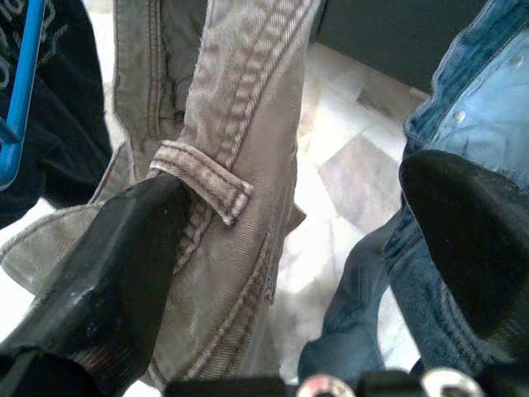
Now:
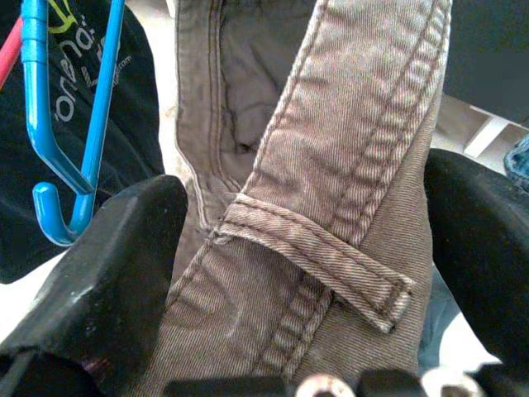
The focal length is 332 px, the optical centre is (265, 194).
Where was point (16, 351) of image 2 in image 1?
on the gripper
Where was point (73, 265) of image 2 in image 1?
on the gripper
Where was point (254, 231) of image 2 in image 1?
[158, 163]
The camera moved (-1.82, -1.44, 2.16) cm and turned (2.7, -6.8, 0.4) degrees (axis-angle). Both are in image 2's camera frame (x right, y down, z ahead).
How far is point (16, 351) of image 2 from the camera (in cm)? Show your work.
Match in image 1: it moves with the camera, so can't triangulate
Depth by eye ≈ 5.1 cm
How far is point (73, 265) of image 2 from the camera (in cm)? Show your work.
Match in image 1: it moves with the camera, so can't triangulate
Depth by eye ≈ 6.0 cm
